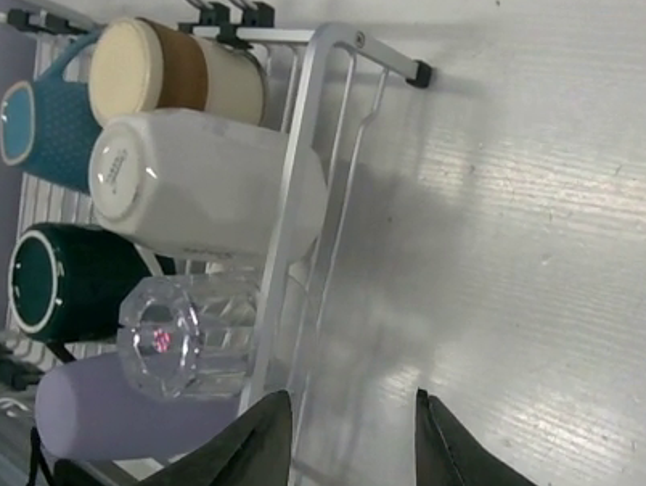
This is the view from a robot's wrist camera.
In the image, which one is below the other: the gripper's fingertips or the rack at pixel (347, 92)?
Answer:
The gripper's fingertips.
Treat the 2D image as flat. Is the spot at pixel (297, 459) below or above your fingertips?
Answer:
Below.
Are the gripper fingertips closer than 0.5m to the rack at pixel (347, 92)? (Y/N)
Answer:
Y.
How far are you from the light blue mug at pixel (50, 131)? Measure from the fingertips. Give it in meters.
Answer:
Roughly 0.332m.
